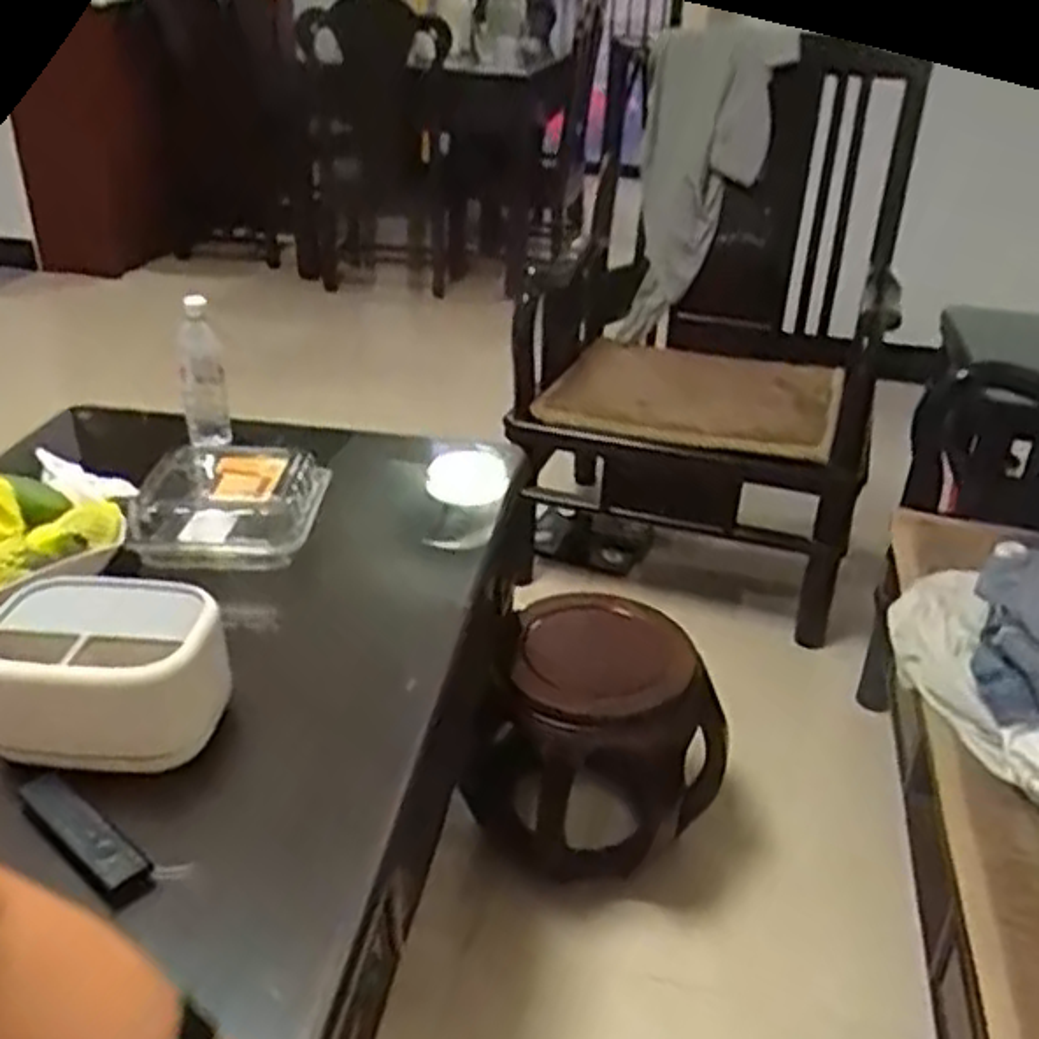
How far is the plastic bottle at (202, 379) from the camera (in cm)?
149.7
